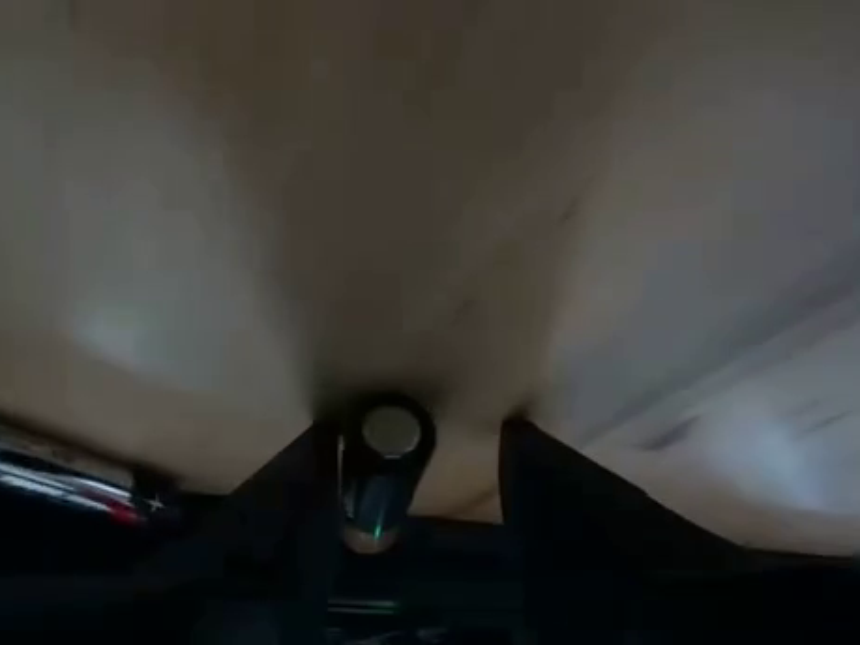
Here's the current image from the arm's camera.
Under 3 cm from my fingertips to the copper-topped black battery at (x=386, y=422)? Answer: Yes
